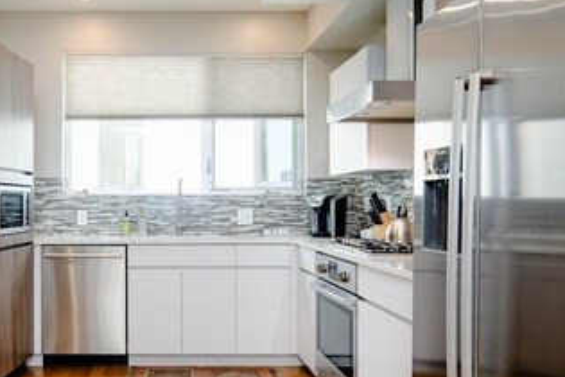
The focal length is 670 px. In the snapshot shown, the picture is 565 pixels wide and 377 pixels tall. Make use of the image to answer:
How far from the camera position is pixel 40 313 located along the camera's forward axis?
4563 mm

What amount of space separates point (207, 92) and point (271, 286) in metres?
1.71

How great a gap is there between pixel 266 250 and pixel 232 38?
1.82 m

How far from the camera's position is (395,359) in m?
2.79

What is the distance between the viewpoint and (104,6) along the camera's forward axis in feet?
16.8

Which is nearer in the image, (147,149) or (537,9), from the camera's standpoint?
(537,9)

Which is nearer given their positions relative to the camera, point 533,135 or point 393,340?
point 533,135

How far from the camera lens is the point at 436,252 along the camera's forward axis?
84.1 inches

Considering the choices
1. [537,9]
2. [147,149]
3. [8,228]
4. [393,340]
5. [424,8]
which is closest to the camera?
[537,9]

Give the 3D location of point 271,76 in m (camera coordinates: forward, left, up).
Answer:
(5.54, 0.10, 0.93)

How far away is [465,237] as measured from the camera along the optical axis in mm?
1784

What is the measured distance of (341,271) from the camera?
11.7 feet

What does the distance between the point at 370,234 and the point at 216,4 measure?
2.18m

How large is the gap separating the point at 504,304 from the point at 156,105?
409cm

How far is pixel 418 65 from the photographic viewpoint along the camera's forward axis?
227 cm

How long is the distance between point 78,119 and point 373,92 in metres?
2.80

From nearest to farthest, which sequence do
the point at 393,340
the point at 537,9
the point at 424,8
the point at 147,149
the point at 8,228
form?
1. the point at 537,9
2. the point at 393,340
3. the point at 424,8
4. the point at 8,228
5. the point at 147,149

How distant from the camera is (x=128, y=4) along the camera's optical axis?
513 cm

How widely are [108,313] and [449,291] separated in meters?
3.25

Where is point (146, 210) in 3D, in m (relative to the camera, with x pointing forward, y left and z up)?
(5.33, 1.10, -0.18)

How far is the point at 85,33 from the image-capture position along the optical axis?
525 cm

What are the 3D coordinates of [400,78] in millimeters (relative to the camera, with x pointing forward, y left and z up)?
(3556, -596, 570)

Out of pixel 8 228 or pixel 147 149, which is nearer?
pixel 8 228
